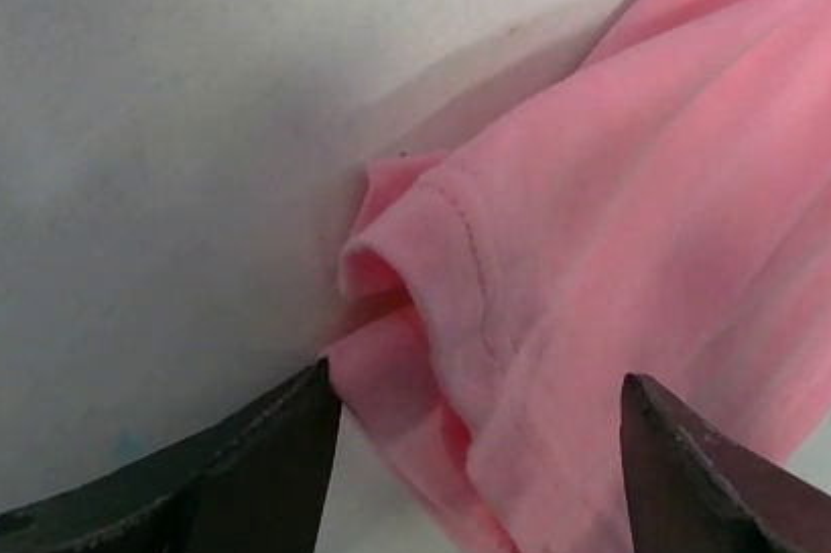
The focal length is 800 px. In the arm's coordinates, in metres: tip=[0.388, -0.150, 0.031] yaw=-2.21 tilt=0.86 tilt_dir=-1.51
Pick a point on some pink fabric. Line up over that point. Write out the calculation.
Pink fabric: pixel (710, 216)
Spot straight below the gripper: (436, 366)
Offset right in the picture ~ 0.093 m
Offset up in the picture ~ 0.014 m
Picture right, in the arm's axes = (cos(yaw), sin(yaw)) = (cos(-2.21), sin(-2.21)) = (-0.597, -0.803)
Picture up, in the arm's axes = (-sin(yaw), cos(yaw)) = (0.803, -0.597)
Move = offset right * picture right + offset up * picture up = 0.093 * (-0.597, -0.803) + 0.014 * (0.803, -0.597) = (-0.044, -0.083) m
New position = tip + move = (0.388, -0.150) + (-0.044, -0.083) = (0.344, -0.233) m
Length of the move = sqrt((-0.044)**2 + (-0.083)**2) = 0.094 m
Lined up before the move (within 0.02 m)? 0.094 >= 0.02, so no
